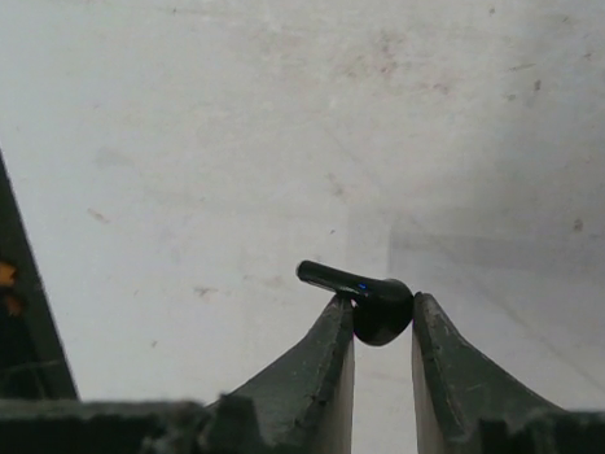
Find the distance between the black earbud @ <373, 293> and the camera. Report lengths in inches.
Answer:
Roughly 5.4 inches.
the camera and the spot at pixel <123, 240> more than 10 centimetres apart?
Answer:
yes
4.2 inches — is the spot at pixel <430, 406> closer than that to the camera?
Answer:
yes
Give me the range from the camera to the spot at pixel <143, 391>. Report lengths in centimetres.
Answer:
Close to 22.8 centimetres.
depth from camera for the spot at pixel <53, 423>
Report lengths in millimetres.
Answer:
The spot at pixel <53, 423> sits about 37 millimetres away.
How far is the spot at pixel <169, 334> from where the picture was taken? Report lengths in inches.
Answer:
It's about 8.1 inches away.
